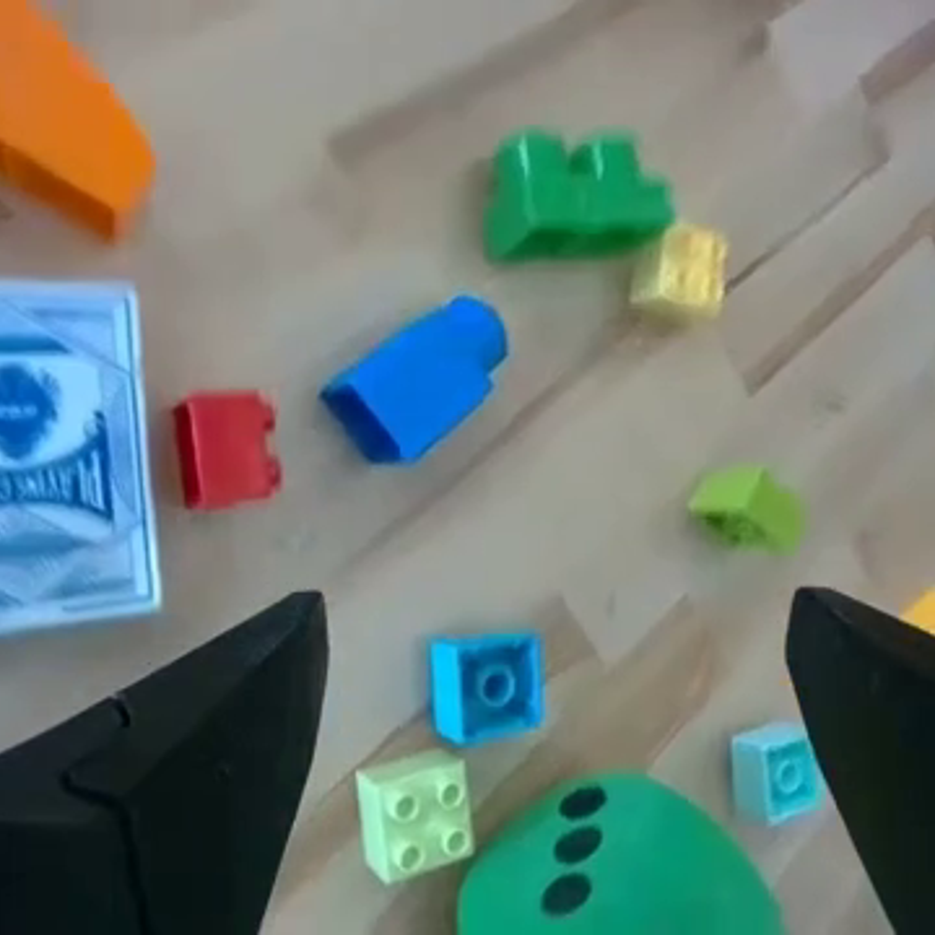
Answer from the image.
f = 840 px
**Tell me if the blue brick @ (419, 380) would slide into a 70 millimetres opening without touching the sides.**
Yep

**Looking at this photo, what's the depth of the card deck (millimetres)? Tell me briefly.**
The camera is separated from the card deck by 218 millimetres.

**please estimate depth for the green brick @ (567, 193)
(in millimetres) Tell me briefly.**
From the lens, the green brick @ (567, 193) is about 288 millimetres away.

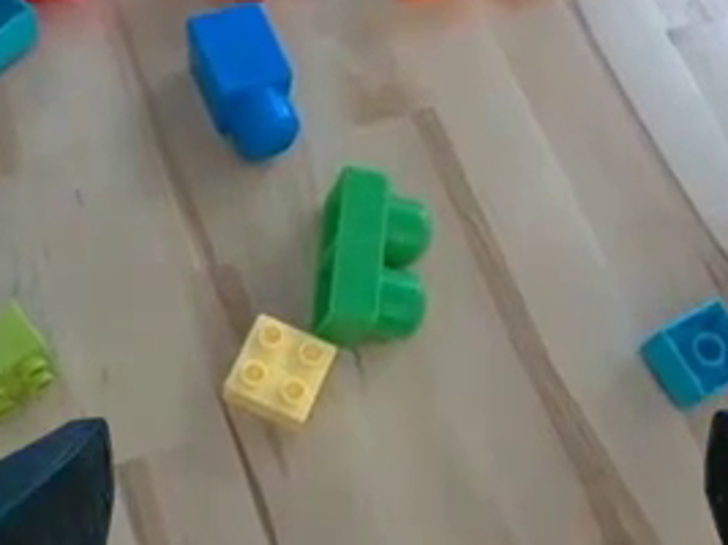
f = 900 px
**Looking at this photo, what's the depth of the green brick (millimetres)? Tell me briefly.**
The camera is separated from the green brick by 334 millimetres.

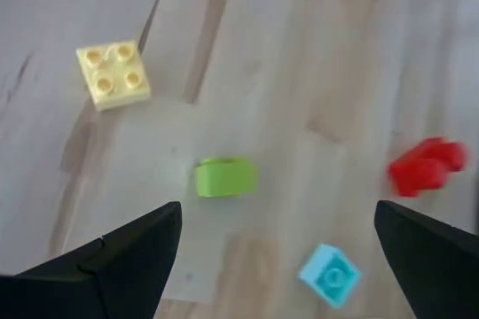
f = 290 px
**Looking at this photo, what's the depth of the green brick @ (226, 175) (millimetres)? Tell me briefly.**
The camera is separated from the green brick @ (226, 175) by 172 millimetres.

